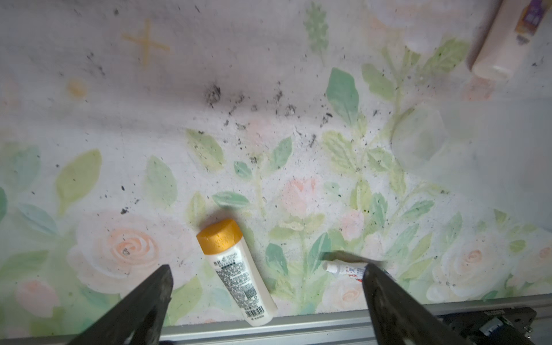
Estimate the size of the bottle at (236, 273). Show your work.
True span ≈ 11.9 cm
Edge pixels: (213, 224), (261, 325)
Span in pixels = sqrt((261 - 213)^2 + (325 - 224)^2) = 112 px
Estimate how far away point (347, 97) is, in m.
0.189
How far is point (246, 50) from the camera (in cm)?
16.3
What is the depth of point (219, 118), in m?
0.173
